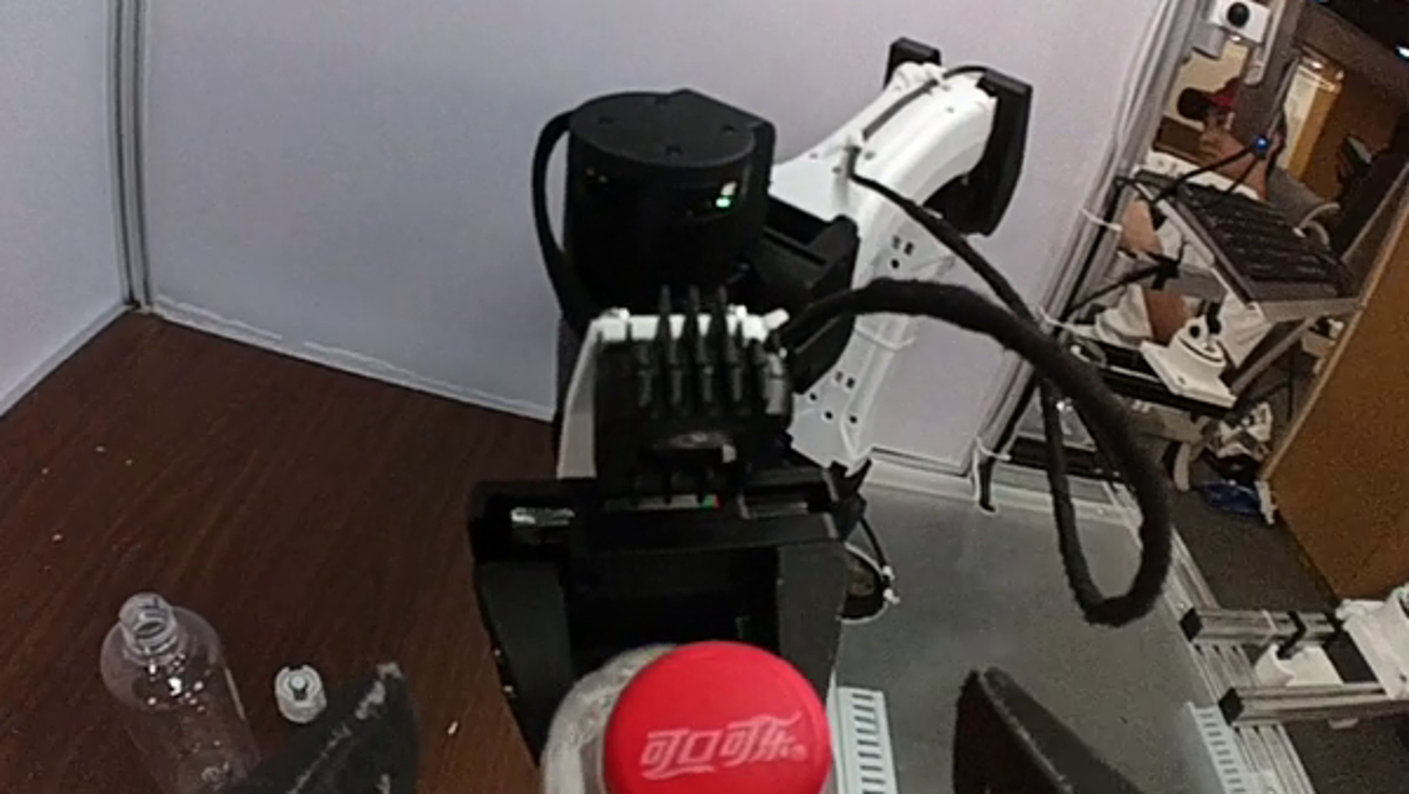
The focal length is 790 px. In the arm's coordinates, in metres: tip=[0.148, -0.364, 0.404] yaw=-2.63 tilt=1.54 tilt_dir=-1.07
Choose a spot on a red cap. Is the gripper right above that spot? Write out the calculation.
Red cap: pixel (717, 731)
Spot straight below the gripper: (687, 717)
Offset right in the image ≈ 0.003 m
Offset up in the image ≈ -0.003 m
Image right, in the arm's axes = (cos(yaw), sin(yaw)) = (cos(-2.63), sin(-2.63)) = (-0.872, -0.490)
Image up, in the arm's axes = (-sin(yaw), cos(yaw)) = (0.490, -0.872)
Move = offset right × image right + offset up × image up = 0.003 × (-0.872, -0.490) + (-0.003) × (0.490, -0.872) = (-0.004, 0.001) m
Target = tip + move = (0.148, -0.364) + (-0.004, 0.001) = (0.144, -0.363) m
Length of the move = √((-0.004)² + 0.001²) = 0.004 m
Lined up (within 0.02 m)? 0.004 < 0.02, so yes
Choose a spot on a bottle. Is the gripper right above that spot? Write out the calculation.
Bottle: pixel (165, 670)
Spot straight below the gripper: (687, 717)
Offset right in the image ≈ -0.202 m
Offset up in the image ≈ 0.126 m
Image right, in the arm's axes = (cos(yaw), sin(yaw)) = (cos(-2.63), sin(-2.63)) = (-0.872, -0.490)
Image up, in the arm's axes = (-sin(yaw), cos(yaw)) = (0.490, -0.872)
Move = offset right × image right + offset up × image up = -0.202 × (-0.872, -0.490) + 0.126 × (0.490, -0.872) = (0.238, -0.011) m
Target = tip + move = (0.148, -0.364) + (0.238, -0.011) = (0.386, -0.375) m
Length of the move = √(0.238² + (-0.011)²) = 0.238 m
Lined up (within 0.02 m)? 0.238 ≥ 0.02, so no
